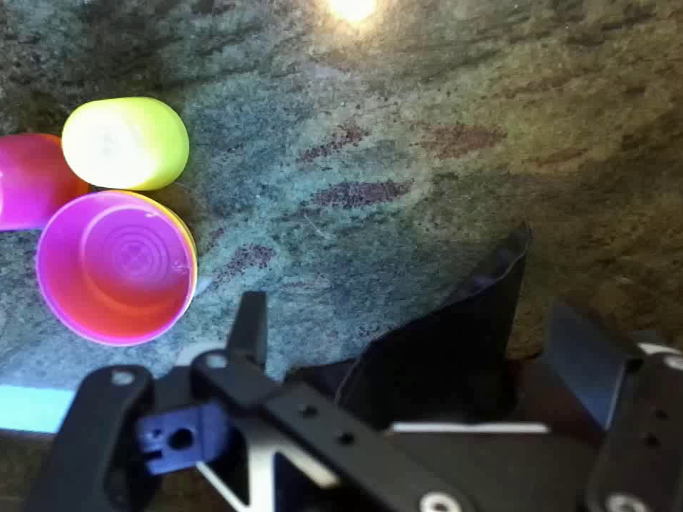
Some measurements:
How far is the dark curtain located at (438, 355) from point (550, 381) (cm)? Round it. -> ~14 cm
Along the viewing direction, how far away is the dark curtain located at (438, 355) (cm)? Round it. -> ~37 cm
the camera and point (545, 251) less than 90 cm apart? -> Yes
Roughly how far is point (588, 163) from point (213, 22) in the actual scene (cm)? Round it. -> ~32 cm
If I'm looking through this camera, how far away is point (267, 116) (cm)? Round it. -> ~43 cm
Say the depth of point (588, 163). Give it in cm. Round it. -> ~44 cm
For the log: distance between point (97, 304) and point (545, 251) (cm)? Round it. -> ~38 cm
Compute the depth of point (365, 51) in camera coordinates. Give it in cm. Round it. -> ~42 cm
